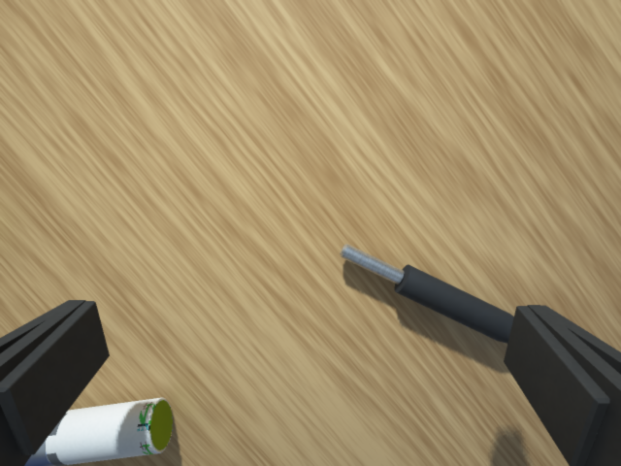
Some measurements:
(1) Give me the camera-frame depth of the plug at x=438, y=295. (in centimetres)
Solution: 9.8 centimeters.
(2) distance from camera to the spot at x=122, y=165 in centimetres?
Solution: 10.4 centimeters.
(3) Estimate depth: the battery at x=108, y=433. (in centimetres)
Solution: 10.3 centimeters.
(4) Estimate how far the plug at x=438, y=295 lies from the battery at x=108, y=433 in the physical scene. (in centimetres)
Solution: 9.6 centimeters.
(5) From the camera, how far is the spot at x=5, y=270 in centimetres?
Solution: 11.0 centimeters.
